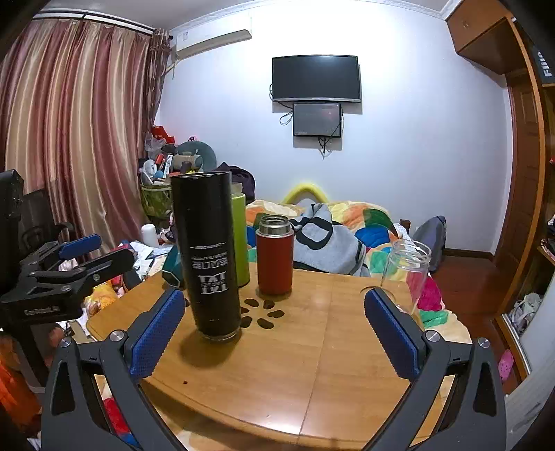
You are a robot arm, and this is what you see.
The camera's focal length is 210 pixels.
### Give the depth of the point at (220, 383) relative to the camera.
About 0.187m

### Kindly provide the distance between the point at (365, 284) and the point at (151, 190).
About 1.980m

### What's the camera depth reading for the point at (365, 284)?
About 0.378m

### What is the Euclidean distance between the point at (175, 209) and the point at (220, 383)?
About 0.192m

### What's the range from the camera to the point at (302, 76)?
About 1.440m

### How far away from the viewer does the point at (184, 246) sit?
About 0.201m

